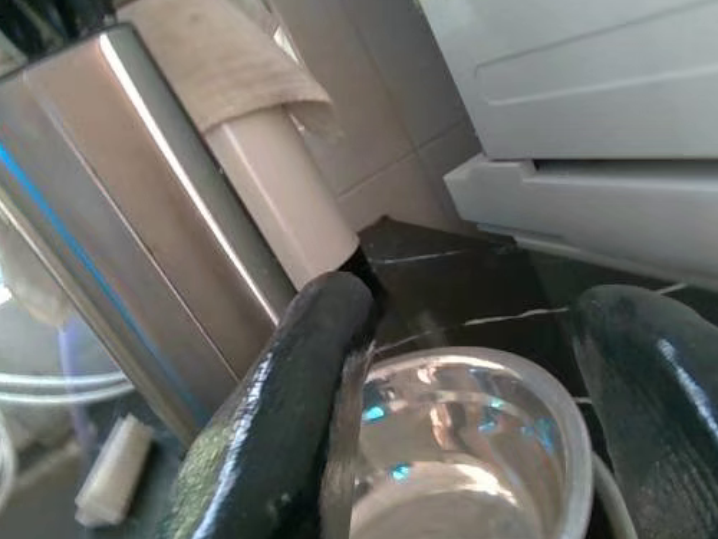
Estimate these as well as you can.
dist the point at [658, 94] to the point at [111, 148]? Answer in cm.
27.1
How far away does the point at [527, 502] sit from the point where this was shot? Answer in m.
0.192
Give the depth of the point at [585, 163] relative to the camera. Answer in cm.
36.8
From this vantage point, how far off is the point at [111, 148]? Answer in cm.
28.6
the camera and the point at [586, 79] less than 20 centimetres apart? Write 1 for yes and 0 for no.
0
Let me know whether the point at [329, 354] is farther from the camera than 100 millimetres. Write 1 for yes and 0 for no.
0
